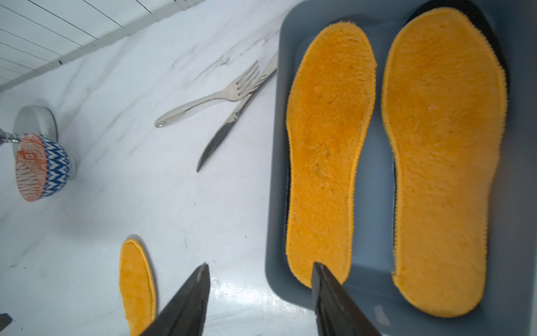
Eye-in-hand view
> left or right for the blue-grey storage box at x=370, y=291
right
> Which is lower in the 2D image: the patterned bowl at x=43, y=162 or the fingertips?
the fingertips
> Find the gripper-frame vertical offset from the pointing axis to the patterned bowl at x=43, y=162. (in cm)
down 4.8 cm
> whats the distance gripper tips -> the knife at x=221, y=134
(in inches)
7.7 in
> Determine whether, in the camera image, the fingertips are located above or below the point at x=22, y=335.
above
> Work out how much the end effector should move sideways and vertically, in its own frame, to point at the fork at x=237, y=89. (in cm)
left 3.3 cm, up 6.4 cm
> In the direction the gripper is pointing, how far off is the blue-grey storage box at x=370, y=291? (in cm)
5.3 cm
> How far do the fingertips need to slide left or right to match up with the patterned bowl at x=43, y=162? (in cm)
left 37.6 cm
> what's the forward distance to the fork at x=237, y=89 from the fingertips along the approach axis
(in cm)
20.4 cm
